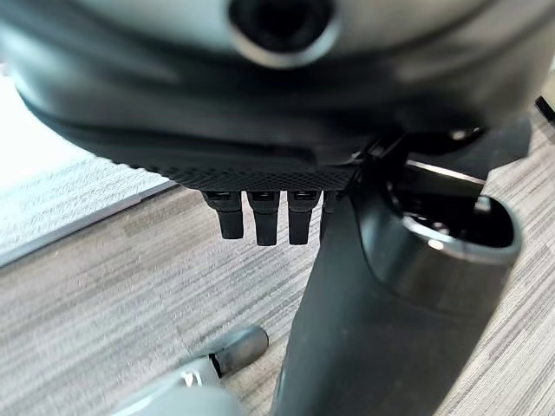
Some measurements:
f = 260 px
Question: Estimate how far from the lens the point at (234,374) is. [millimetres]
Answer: 519 mm

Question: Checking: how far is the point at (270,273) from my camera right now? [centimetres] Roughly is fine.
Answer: 57 cm

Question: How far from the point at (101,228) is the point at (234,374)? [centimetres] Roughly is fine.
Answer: 39 cm

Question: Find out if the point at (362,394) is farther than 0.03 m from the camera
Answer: yes

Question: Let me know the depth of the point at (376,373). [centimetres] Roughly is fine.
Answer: 6 cm

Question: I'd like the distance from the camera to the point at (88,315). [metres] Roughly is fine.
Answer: 0.48 m

